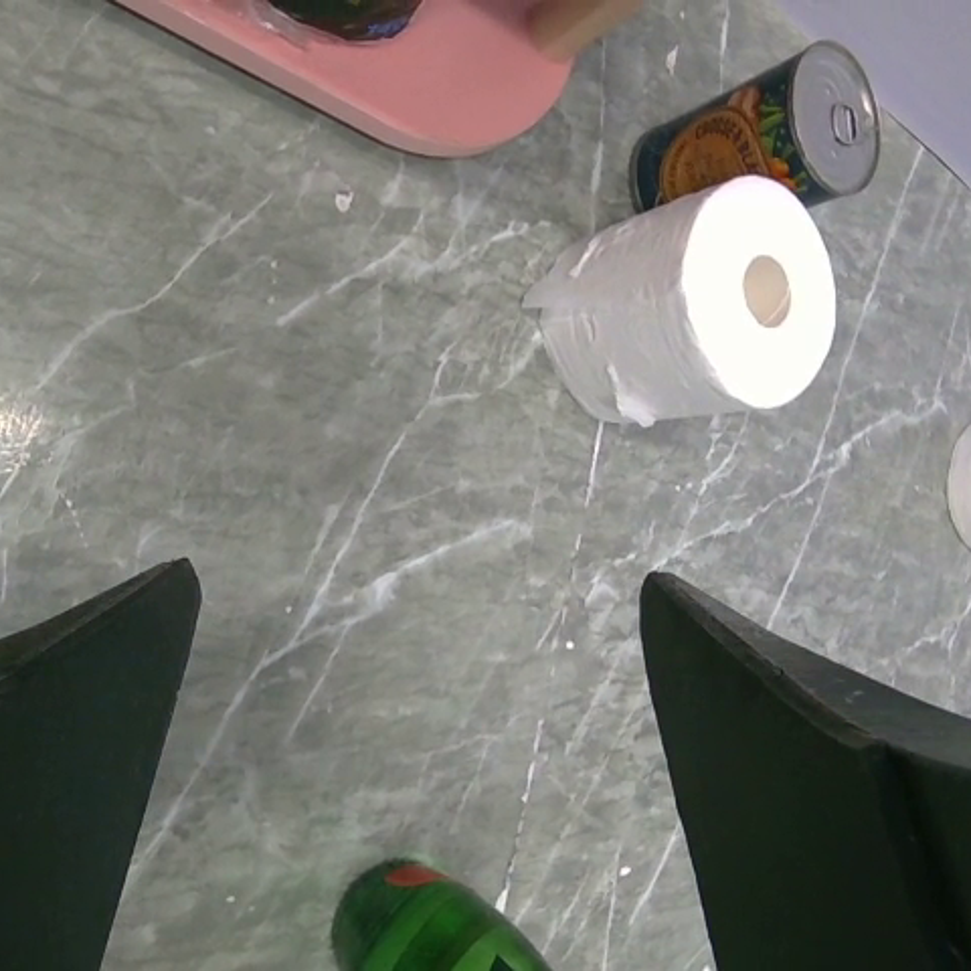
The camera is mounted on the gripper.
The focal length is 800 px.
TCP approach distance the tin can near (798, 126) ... 29.2 centimetres
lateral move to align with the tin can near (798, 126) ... right by 16.9 centimetres
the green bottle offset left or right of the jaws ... left by 1.1 centimetres
